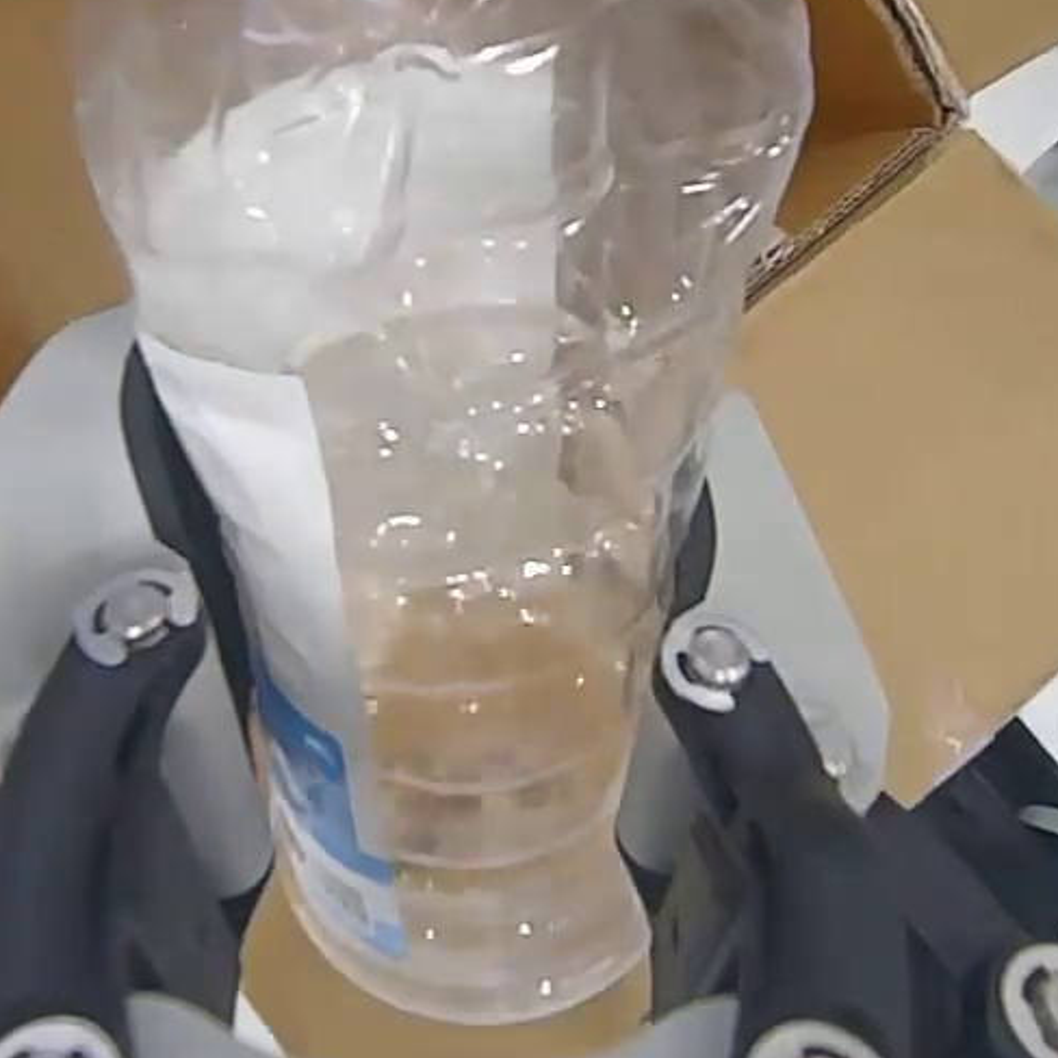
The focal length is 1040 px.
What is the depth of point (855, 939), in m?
0.07
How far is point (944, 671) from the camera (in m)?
0.26
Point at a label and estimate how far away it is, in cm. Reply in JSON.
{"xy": [246, 428], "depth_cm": 9.4}
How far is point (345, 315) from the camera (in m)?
0.09
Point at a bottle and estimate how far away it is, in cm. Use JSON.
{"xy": [447, 79], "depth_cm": 7.8}
